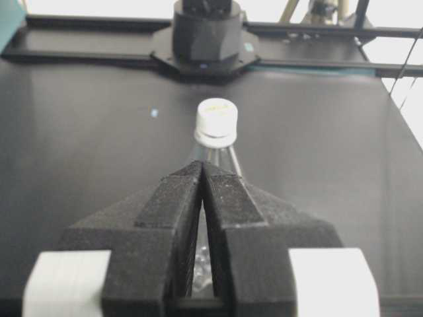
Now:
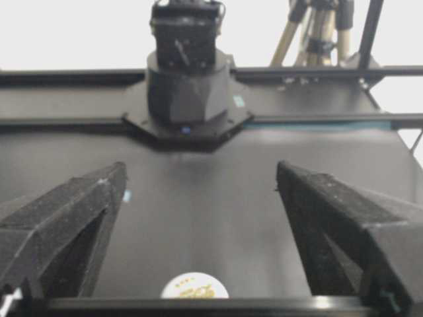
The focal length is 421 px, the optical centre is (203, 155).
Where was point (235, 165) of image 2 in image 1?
[242, 95]
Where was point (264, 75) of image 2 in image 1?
[272, 29]
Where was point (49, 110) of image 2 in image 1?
[91, 47]
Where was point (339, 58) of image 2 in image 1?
[338, 18]
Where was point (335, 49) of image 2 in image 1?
[336, 11]
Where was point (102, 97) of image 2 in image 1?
[134, 39]
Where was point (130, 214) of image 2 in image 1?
[158, 122]
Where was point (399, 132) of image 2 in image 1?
[382, 79]
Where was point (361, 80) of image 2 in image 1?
[356, 38]
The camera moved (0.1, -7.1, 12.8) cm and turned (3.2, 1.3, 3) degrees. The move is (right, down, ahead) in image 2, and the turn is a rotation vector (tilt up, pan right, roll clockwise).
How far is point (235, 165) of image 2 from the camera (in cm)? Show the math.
In image 1: (242, 95)
Lens distortion: small
Corrected for the turn = (242, 95) rotated by (-3.2, -1.3, -3) degrees = (230, 117)
Disparity in y = 117 − 165 = -48 px
Pixels from centre = 117 − 155 = -38 px
Depth = (focal length × move down − pixels from centre × move ahead) / disparity = (421 × (-7.1) − (-38) × 12.8) / (-48) = (-2989.1 − (-486.4)) / (-48) = -2502.7 / (-48) = 52.1 cm
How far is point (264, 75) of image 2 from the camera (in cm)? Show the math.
In image 1: (272, 29)
Lens distortion: small
Corrected for the turn = (272, 29) rotated by (-3.2, -1.3, -3) degrees = (255, 51)
Disparity in y = 51 − 75 = -24 px
Pixels from centre = 51 − 155 = -104 px
Depth = (focal length × move down − pixels from centre × move ahead) / disparity = (421 × (-7.1) − (-104) × 12.8) / (-24) = (-2989.1 − (-1331.2)) / (-24) = -1657.9 / (-24) = 69.1 cm
